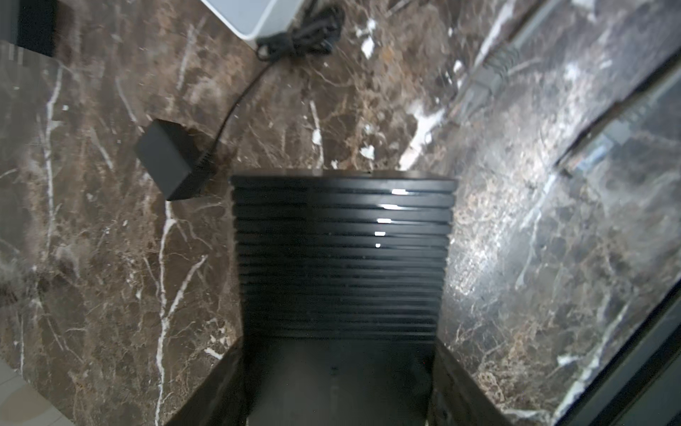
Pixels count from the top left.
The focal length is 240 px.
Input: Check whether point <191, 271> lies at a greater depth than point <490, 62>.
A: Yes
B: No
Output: A
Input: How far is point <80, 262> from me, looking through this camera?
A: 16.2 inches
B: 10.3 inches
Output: B
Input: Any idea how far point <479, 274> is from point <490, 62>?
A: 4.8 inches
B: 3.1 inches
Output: A
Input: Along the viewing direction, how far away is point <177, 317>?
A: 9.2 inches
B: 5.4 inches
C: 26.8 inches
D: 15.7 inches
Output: A
